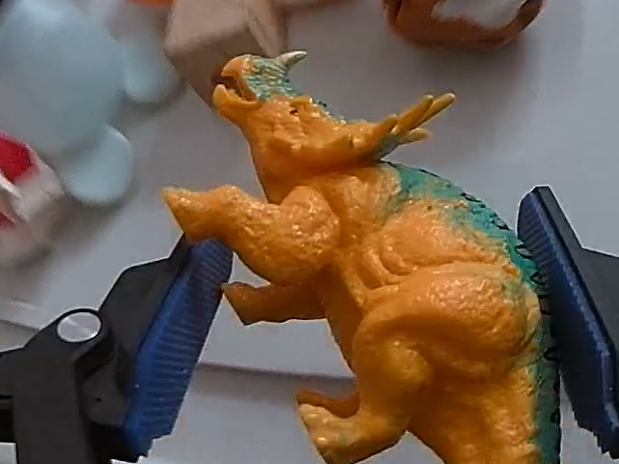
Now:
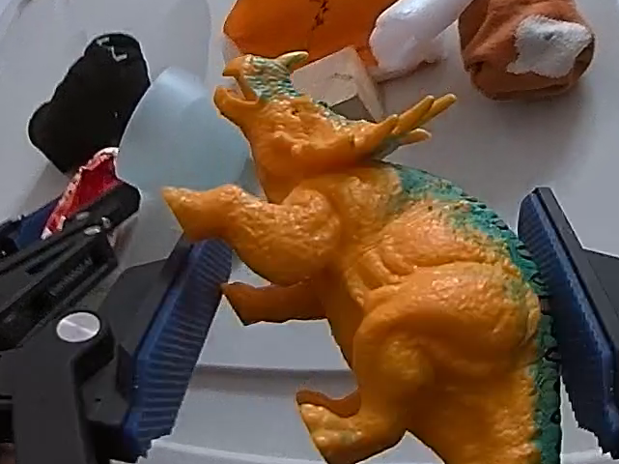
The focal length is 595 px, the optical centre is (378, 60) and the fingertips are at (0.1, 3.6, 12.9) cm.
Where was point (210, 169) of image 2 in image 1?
[83, 100]
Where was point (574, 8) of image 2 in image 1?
out of view
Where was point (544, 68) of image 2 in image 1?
[479, 15]
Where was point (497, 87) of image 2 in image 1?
[420, 32]
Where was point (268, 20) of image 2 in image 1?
out of view
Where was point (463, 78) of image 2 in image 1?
[380, 16]
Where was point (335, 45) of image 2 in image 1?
out of view
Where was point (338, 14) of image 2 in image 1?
out of view
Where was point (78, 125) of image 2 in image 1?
out of view
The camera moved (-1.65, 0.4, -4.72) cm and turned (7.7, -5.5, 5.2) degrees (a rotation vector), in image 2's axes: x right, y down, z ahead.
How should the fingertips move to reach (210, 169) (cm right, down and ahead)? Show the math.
Same point in image 1: (83, 100)
Lens distortion: too large to triangulate
Depth: about 25.5 cm
Right of the camera: about -7.5 cm
Down from the camera: about 4.8 cm
From the fingertips = (right, down, depth) - fingertips = (-7.5, 4.8, 25.5) - (0.1, 3.6, 12.9) = (-7.6, 1.2, 12.6) cm
Between the fingers? no
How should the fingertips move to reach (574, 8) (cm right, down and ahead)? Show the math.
Same point in image 1: out of view, so can't triangulate
Depth: about 25.1 cm
Right of the camera: about 8.6 cm
Down from the camera: about -2.3 cm
From the fingertips = (right, down, depth) - fingertips = (8.6, -2.3, 25.1) - (0.1, 3.6, 12.9) = (8.5, -5.9, 12.2) cm
Between the fingers? no
